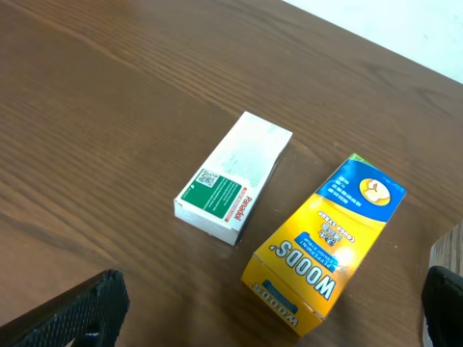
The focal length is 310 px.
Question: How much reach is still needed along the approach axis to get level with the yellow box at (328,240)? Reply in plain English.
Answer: Ignoring sideways offset, the yellow box at (328,240) is ahead of the fingertips along the gripper's pointing direction by 10.0 cm.

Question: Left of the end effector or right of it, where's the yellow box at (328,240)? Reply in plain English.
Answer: In the photo, the yellow box at (328,240) is found to the right of the gripper.

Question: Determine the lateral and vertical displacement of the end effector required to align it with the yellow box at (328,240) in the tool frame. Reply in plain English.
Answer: To center the yellow box at (328,240) on the tool axis, the gripper moves 4.1 cm right and 6.1 cm down.

